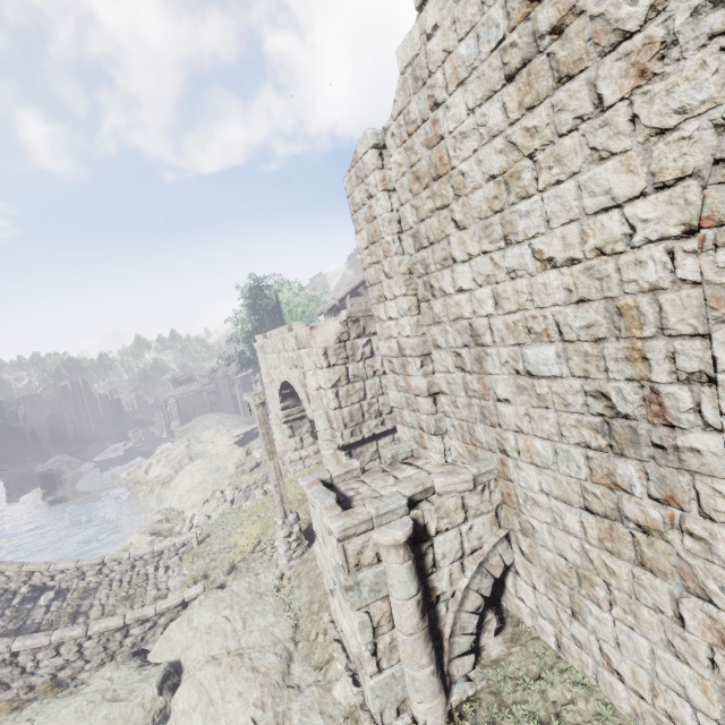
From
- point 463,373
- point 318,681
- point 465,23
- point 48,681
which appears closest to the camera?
point 465,23

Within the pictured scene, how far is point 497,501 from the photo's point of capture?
5656mm

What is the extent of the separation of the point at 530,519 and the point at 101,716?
908cm

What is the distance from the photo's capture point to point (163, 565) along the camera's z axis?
12781mm

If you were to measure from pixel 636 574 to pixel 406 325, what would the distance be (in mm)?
4440

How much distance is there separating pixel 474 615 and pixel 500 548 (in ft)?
3.44

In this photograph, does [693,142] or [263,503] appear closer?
[693,142]

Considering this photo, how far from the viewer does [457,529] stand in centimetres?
539

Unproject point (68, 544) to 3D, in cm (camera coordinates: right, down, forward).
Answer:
(-1812, 1121, 2234)

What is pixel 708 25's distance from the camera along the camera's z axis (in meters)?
2.54

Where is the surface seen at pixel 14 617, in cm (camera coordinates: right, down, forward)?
(-958, 702, 997)

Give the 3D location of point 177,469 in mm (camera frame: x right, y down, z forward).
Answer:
(-12462, 7203, 24391)

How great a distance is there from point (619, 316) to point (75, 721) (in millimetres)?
11835

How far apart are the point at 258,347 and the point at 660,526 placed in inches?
569

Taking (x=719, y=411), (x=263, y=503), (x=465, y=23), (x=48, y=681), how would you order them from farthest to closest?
(x=263, y=503), (x=48, y=681), (x=465, y=23), (x=719, y=411)

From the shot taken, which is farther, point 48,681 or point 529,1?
point 48,681

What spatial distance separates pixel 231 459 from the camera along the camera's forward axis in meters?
22.5

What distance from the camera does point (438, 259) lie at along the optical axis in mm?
5660

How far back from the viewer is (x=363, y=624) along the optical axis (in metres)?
4.82

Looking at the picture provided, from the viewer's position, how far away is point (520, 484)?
17.2ft

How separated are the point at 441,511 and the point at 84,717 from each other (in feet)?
27.9

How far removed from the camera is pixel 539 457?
4805mm

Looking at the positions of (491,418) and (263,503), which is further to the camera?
(263,503)
